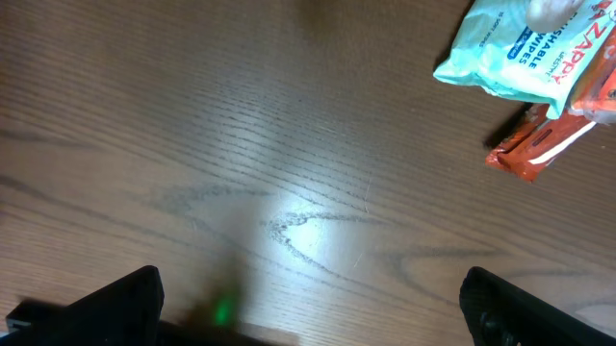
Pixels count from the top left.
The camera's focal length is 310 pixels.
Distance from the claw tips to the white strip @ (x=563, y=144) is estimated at 9 inches.
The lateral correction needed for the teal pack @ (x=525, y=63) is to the right.
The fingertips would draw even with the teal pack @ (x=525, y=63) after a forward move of 5 inches.
